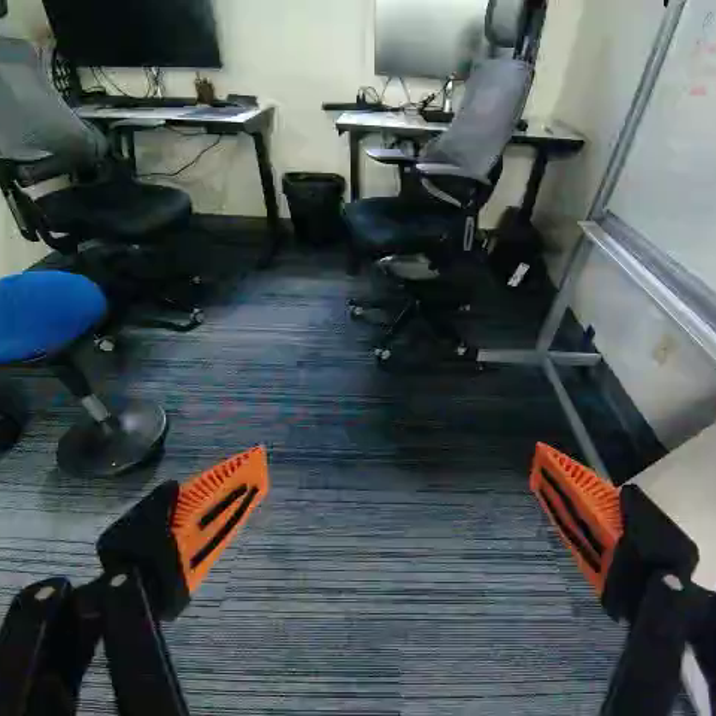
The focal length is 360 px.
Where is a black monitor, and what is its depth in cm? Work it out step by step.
Position in the image: (134, 35)
Edge pixels: (52, 34), (217, 34)
Apparent size = 217 − 52 = 165 px
Real size ≈ 84.3 cm
Depth = focal length × real size / apparent size = 360 × 84.3 / 165 = 183.9 cm
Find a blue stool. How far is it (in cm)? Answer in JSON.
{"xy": [23, 316], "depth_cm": 77.8}
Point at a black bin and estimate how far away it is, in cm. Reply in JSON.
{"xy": [313, 208], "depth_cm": 219.9}
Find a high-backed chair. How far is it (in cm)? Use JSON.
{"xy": [114, 214], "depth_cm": 130.9}
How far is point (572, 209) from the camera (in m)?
1.847
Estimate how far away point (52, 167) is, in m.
1.277
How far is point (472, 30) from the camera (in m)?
1.701
